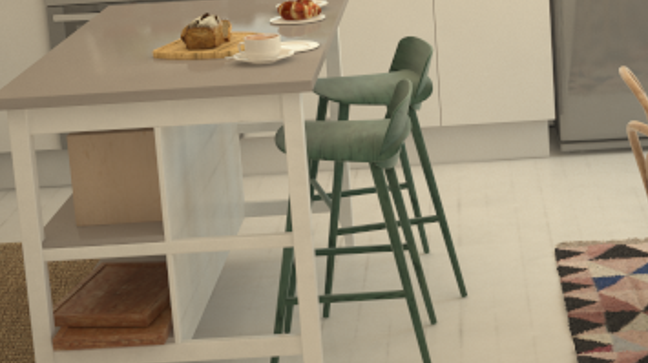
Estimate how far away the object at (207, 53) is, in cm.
445.0
